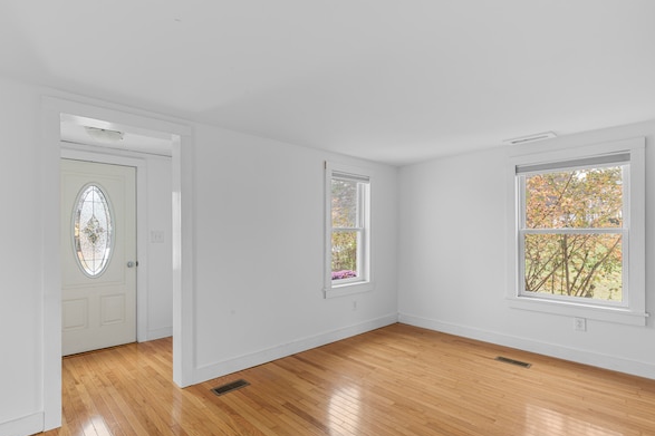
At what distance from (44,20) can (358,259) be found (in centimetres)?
416

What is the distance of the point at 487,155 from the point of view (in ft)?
15.0

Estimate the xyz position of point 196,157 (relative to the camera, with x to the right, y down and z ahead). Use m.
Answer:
(-1.20, -0.55, 3.33)

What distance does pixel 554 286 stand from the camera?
4158mm

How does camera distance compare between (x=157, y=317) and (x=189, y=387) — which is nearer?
(x=189, y=387)

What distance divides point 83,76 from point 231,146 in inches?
56.6

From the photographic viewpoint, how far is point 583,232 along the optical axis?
154 inches

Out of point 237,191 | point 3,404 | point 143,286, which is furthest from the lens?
point 143,286

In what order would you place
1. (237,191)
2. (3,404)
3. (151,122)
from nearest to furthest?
(3,404)
(151,122)
(237,191)

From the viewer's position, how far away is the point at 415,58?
7.06 feet

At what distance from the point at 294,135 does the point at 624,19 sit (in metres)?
2.68

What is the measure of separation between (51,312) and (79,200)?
2010 millimetres

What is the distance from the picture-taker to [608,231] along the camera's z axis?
3737 millimetres

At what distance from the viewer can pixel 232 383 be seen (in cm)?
327

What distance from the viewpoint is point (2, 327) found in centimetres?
232

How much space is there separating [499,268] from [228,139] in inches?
136

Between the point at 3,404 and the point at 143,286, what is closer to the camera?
the point at 3,404

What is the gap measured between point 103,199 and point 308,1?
378 centimetres

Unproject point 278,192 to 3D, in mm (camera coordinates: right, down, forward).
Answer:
(-544, -282, 4021)

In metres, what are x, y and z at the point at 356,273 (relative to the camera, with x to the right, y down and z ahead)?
(0.40, 0.78, 5.14)

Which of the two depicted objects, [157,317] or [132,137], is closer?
[132,137]

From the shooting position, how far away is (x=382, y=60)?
2.17 meters

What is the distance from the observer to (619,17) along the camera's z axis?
5.86 feet
